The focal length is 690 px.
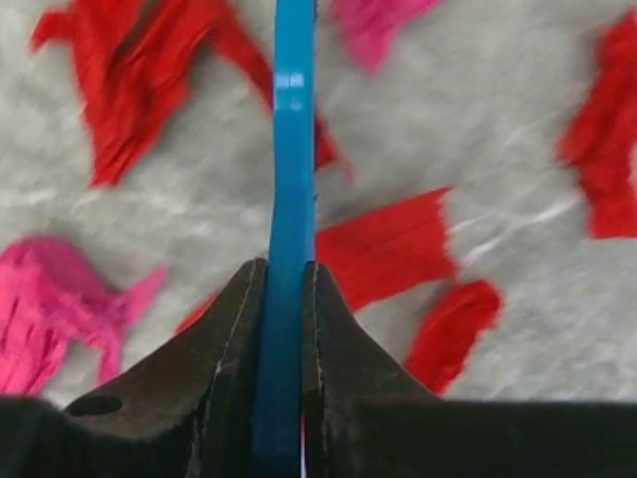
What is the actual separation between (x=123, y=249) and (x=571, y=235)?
0.635ft

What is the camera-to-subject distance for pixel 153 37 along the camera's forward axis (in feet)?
0.703

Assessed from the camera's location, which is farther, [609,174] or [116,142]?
[609,174]

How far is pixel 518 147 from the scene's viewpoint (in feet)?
0.937

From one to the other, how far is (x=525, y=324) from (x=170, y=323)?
0.527ft

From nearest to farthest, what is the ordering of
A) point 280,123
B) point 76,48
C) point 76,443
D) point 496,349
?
point 76,443
point 280,123
point 76,48
point 496,349

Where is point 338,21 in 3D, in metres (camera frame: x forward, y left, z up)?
(0.234, -0.007, 0.075)

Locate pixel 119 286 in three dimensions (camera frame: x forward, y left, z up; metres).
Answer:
(0.256, 0.074, -0.017)

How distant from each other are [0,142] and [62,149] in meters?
0.020

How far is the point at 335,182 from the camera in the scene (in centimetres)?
26.7

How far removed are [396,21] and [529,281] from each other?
0.460 feet

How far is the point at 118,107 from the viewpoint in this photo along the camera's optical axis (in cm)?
21.5

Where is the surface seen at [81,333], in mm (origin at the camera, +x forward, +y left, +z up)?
(236, 81, -32)

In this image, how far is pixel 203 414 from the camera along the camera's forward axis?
0.072 m

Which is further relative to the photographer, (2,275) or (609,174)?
(609,174)

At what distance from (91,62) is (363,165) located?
109 mm

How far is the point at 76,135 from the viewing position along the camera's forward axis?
233 mm

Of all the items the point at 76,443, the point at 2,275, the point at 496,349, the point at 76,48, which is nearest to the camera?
the point at 76,443

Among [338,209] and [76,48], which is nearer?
[76,48]

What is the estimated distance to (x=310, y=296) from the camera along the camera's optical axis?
118mm

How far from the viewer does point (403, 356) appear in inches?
12.01

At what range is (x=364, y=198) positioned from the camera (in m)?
0.273

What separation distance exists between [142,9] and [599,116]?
0.186m
